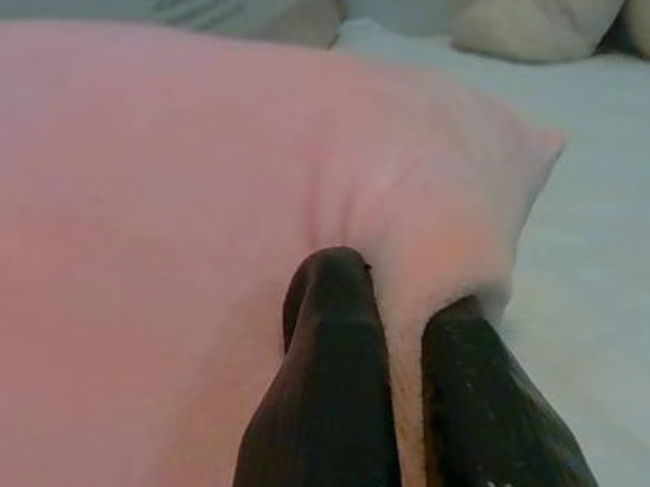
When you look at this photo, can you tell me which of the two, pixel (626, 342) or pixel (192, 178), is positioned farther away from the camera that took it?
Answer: Pixel (626, 342).
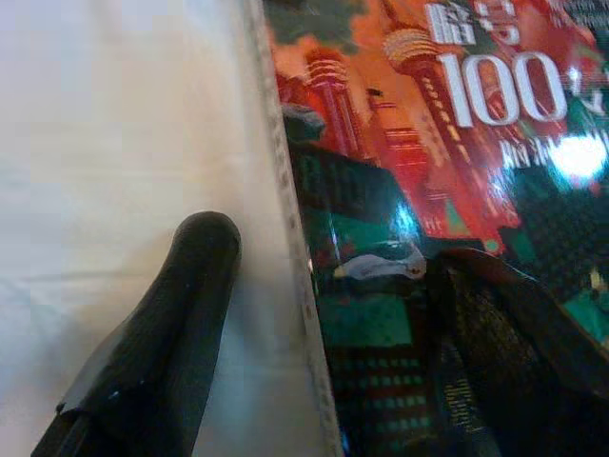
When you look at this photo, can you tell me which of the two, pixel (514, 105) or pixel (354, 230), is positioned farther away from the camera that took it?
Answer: Pixel (514, 105).
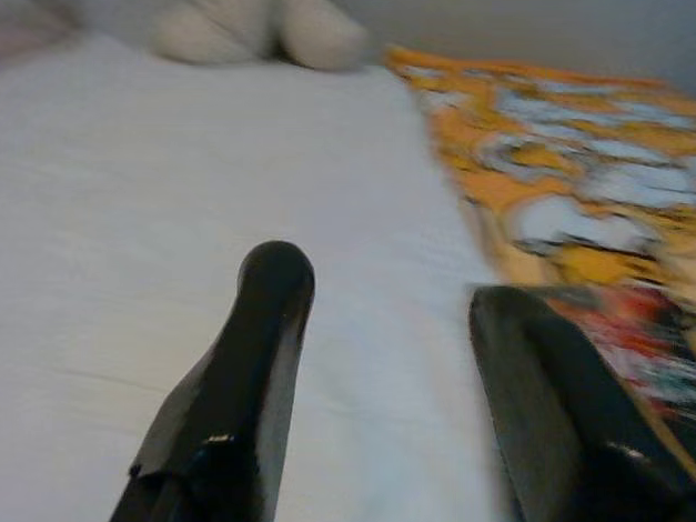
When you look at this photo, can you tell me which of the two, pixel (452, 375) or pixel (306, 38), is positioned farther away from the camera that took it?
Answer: Pixel (306, 38).
